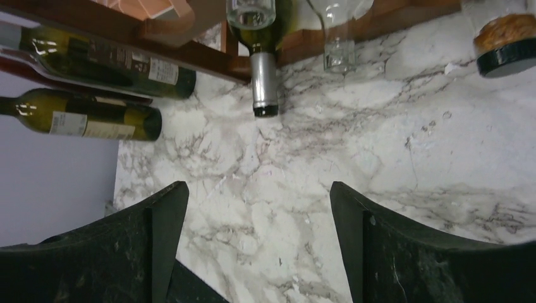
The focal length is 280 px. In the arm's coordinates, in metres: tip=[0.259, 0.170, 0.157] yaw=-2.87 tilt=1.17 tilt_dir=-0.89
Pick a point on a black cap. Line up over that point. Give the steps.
Black cap: pixel (505, 61)
Spot straight below the gripper: (372, 187)
Offset right in the image: about 0.105 m
Offset up in the image: about 0.066 m
Image right, in the arm's axes = (cos(yaw), sin(yaw)) = (cos(-2.87), sin(-2.87)) = (-0.963, -0.268)
Image up, in the arm's axes = (-sin(yaw), cos(yaw)) = (0.268, -0.963)
Move = offset right * image right + offset up * image up = 0.105 * (-0.963, -0.268) + 0.066 * (0.268, -0.963) = (-0.083, -0.092) m
Target = tip + move = (0.259, 0.170) + (-0.083, -0.092) = (0.176, 0.078) m
Length of the move = sqrt((-0.083)^2 + (-0.092)^2) = 0.124 m
Lined up already (within 0.02 m)? 0.124 >= 0.02, so no
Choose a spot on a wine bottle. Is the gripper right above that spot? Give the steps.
Wine bottle: pixel (54, 112)
Spot straight below the gripper: (372, 187)
Offset right in the image: about -0.421 m
Offset up in the image: about 0.125 m
Image right, in the arm's axes = (cos(yaw), sin(yaw)) = (cos(-2.87), sin(-2.87)) = (-0.963, -0.268)
Image up, in the arm's axes = (-sin(yaw), cos(yaw)) = (0.268, -0.963)
Move = offset right * image right + offset up * image up = -0.421 * (-0.963, -0.268) + 0.125 * (0.268, -0.963) = (0.439, -0.008) m
Target = tip + move = (0.259, 0.170) + (0.439, -0.008) = (0.698, 0.162) m
Length of the move = sqrt(0.439^2 + (-0.008)^2) = 0.439 m
Lined up (within 0.02 m)? 0.439 >= 0.02, so no
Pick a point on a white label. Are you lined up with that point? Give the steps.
White label: pixel (164, 71)
Spot straight below the gripper: (372, 187)
Offset right in the image: about -0.287 m
Offset up in the image: about 0.185 m
Image right, in the arm's axes = (cos(yaw), sin(yaw)) = (cos(-2.87), sin(-2.87)) = (-0.963, -0.268)
Image up, in the arm's axes = (-sin(yaw), cos(yaw)) = (0.268, -0.963)
Move = offset right * image right + offset up * image up = -0.287 * (-0.963, -0.268) + 0.185 * (0.268, -0.963) = (0.326, -0.101) m
Target = tip + move = (0.259, 0.170) + (0.326, -0.101) = (0.585, 0.069) m
Length of the move = sqrt(0.326^2 + (-0.101)^2) = 0.341 m
Lined up (within 0.02 m)? 0.341 >= 0.02, so no
